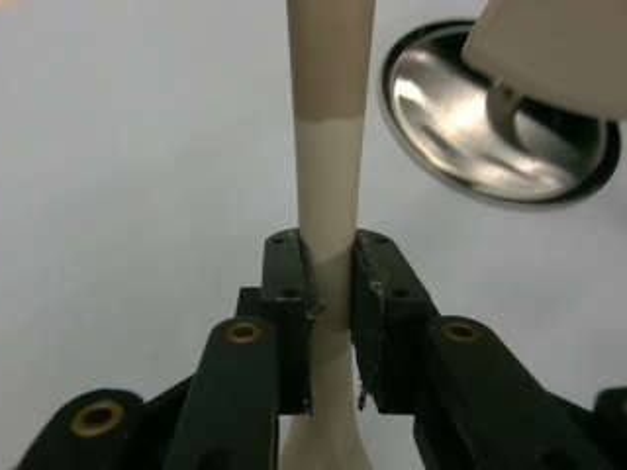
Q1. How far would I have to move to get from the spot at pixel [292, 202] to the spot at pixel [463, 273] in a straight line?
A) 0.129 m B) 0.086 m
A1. B

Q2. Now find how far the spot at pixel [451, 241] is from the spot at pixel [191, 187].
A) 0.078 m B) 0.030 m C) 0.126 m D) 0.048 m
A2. C

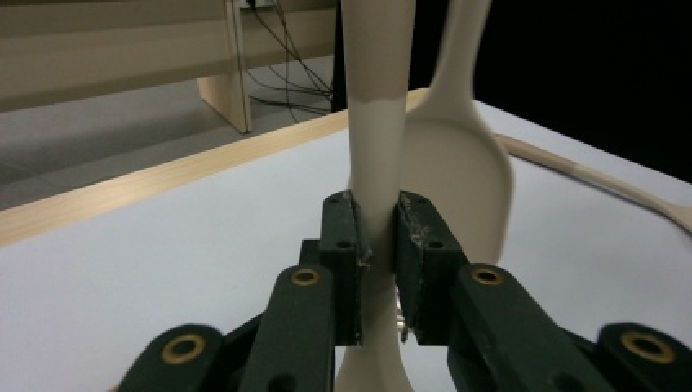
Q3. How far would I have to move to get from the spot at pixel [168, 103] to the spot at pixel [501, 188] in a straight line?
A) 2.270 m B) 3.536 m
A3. A

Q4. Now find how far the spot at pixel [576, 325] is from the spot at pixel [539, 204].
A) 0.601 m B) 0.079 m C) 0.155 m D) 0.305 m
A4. C

